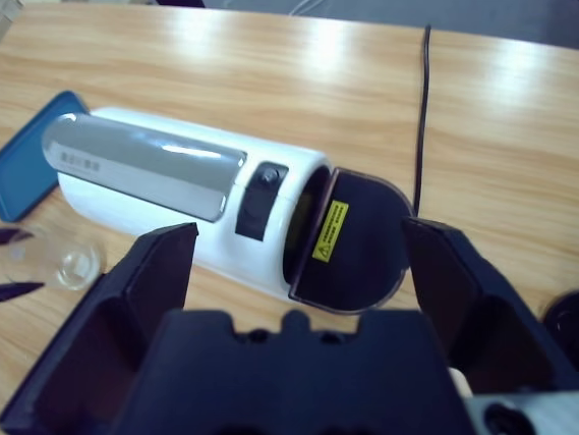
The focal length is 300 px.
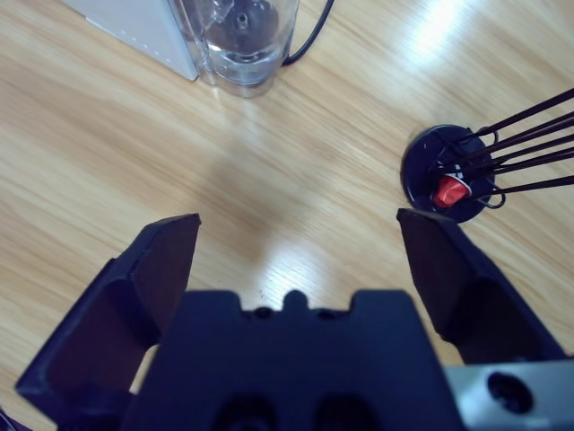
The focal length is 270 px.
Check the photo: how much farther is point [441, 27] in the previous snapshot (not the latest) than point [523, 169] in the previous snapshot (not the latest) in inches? 38.2 inches
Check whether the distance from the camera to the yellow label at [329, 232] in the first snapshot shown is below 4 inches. no
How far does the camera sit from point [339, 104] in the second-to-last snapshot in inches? 17.5 inches
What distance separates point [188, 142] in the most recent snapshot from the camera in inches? 10.6 inches
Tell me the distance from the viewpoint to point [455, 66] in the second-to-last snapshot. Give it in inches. 16.5 inches
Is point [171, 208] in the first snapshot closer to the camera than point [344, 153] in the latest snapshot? yes
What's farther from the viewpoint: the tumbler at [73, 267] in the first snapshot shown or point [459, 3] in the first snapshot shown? point [459, 3] in the first snapshot shown
